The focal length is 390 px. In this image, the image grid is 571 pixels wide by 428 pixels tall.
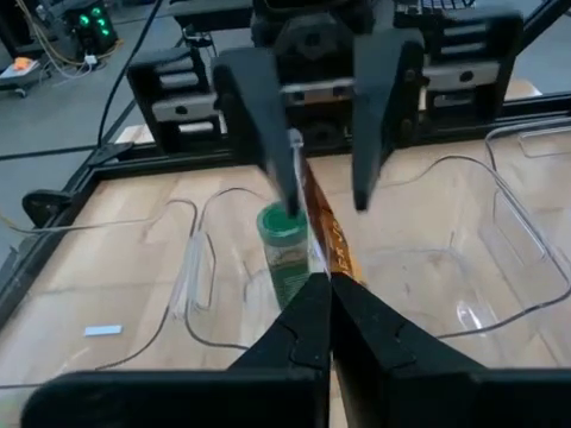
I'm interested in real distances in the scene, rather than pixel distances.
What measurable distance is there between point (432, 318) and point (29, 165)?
9.361 ft

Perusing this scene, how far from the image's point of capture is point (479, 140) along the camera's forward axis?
0.54 meters

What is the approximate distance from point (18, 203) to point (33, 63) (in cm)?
208.5

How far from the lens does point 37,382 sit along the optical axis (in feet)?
1.15

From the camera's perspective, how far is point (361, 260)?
0.41 m

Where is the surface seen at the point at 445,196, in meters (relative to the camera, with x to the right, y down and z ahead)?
(0.193, -0.021, 0.462)

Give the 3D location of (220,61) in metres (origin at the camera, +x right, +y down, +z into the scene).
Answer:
(-0.028, -0.065, 0.165)

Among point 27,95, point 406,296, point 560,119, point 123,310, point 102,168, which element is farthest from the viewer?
point 27,95

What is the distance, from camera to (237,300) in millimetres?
390

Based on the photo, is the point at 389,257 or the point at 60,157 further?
the point at 60,157

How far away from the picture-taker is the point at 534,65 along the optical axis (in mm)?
2451

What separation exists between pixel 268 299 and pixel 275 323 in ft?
1.04

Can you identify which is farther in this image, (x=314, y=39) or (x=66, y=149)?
(x=66, y=149)

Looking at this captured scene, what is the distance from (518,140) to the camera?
0.52 meters

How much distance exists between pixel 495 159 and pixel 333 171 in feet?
0.69

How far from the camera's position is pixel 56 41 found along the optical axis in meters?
3.75

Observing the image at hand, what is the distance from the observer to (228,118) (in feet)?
0.59
